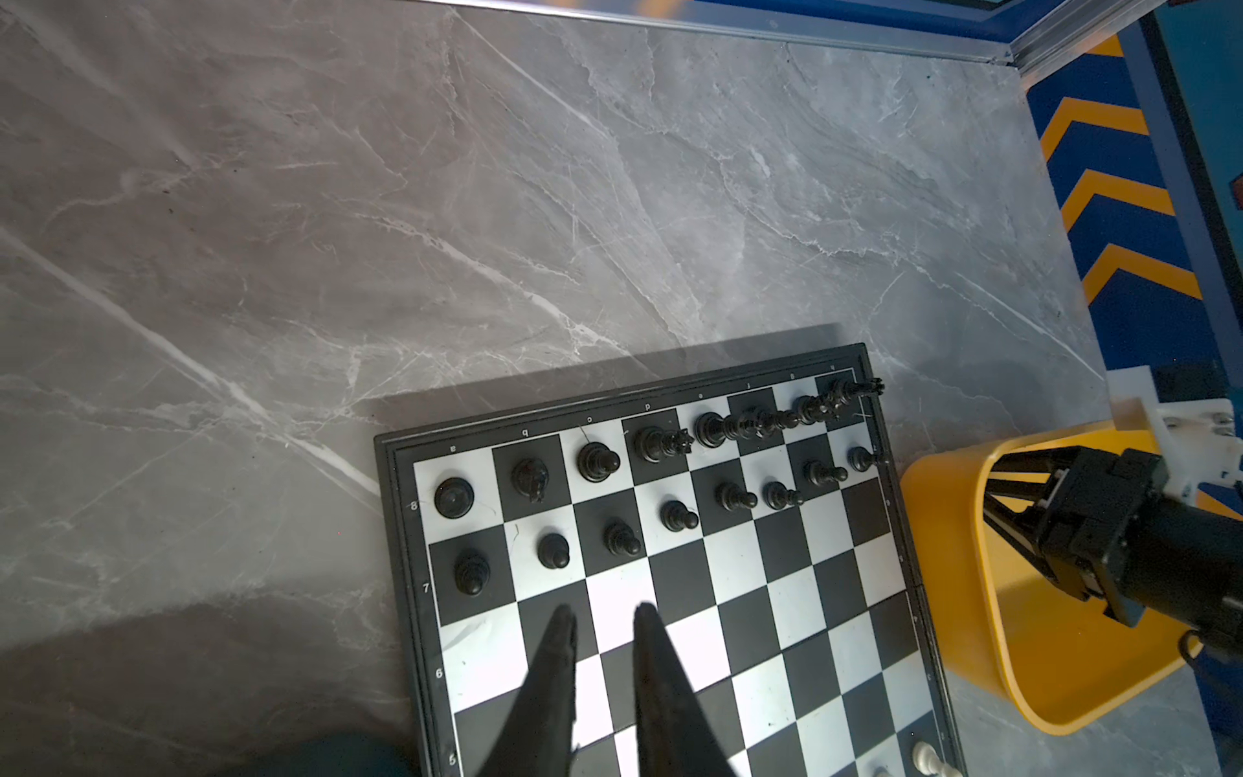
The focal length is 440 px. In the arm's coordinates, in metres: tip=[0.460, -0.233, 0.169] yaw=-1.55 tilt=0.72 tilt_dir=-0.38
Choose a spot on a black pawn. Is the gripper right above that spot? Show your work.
Black pawn: at (554, 548)
Spot straight below the gripper: (515, 542)
Offset right in the image ≈ 0.018 m
Offset up in the image ≈ -0.002 m
Image right, in the arm's axes = (cos(yaw), sin(yaw)) = (cos(-1.55), sin(-1.55)) = (0.021, -1.000)
Image up, in the arm's axes = (-sin(yaw), cos(yaw)) = (1.000, 0.021)
Move = offset right · image right + offset up · image up = 0.018 · (0.021, -1.000) + (-0.002) · (1.000, 0.021) = (-0.002, -0.018) m
Goal = tip + move = (0.460, -0.233) + (-0.002, -0.018) = (0.458, -0.251) m
Length of the move = √((-0.002)² + (-0.018)²) = 0.018 m
Lined up (within 0.02 m)? 0.018 < 0.02, so yes
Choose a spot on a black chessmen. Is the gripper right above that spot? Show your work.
Black chessmen: at (455, 495)
Spot straight below the gripper: (515, 542)
Offset right in the image ≈ -0.029 m
Offset up in the image ≈ 0.023 m
Image right, in the arm's axes = (cos(yaw), sin(yaw)) = (cos(-1.55), sin(-1.55)) = (0.021, -1.000)
Image up, in the arm's axes = (-sin(yaw), cos(yaw)) = (1.000, 0.021)
Move = offset right · image right + offset up · image up = -0.029 · (0.021, -1.000) + 0.023 · (1.000, 0.021) = (0.022, 0.029) m
Goal = tip + move = (0.460, -0.233) + (0.022, 0.029) = (0.482, -0.204) m
Length of the move = √(0.022² + 0.029²) = 0.036 m
Lined up (within 0.02 m)? 0.036 ≥ 0.02, so no
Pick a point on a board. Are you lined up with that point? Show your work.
Board: at (787, 594)
Spot straight below the gripper: (515, 542)
Offset right in the image ≈ 0.164 m
Offset up in the image ≈ -0.037 m
Image right, in the arm's axes = (cos(yaw), sin(yaw)) = (cos(-1.55), sin(-1.55)) = (0.021, -1.000)
Image up, in the arm's axes = (-sin(yaw), cos(yaw)) = (1.000, 0.021)
Move = offset right · image right + offset up · image up = 0.164 · (0.021, -1.000) + (-0.037) · (1.000, 0.021) = (-0.034, -0.165) m
Goal = tip + move = (0.460, -0.233) + (-0.034, -0.165) = (0.426, -0.398) m
Length of the move = √((-0.034)² + (-0.165)²) = 0.168 m
Lined up (within 0.02 m)? 0.168 ≥ 0.02, so no
